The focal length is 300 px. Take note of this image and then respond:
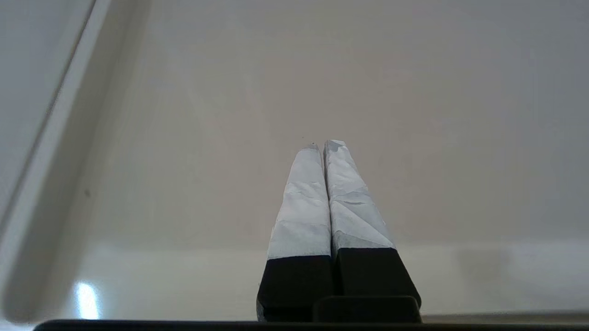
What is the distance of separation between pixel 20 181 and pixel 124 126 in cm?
8.2

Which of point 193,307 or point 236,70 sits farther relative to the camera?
point 236,70

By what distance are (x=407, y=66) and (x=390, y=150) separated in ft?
0.289

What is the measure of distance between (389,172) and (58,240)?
0.243 m

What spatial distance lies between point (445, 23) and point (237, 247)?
0.274 meters

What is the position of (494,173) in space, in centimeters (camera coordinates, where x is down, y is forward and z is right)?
(0.3, 21.6, 14.5)

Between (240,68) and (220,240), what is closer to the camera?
(220,240)

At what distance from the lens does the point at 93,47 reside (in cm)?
27.4

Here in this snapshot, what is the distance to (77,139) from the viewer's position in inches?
9.48

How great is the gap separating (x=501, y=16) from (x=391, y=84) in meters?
0.135

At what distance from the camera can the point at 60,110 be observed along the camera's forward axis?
23.0 cm

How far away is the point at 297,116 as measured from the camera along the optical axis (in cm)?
24.6

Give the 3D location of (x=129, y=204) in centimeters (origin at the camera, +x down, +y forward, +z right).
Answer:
(2.6, 22.7, -12.7)

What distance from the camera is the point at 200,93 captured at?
0.265 meters

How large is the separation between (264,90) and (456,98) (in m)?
0.162

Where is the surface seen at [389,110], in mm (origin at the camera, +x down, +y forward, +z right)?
(-49, 245, 77)

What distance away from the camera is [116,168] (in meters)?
0.241

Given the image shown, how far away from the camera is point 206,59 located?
0.924ft

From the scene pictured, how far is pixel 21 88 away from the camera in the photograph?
0.261 meters

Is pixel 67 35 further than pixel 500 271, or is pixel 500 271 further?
pixel 67 35

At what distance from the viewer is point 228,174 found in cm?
22.7
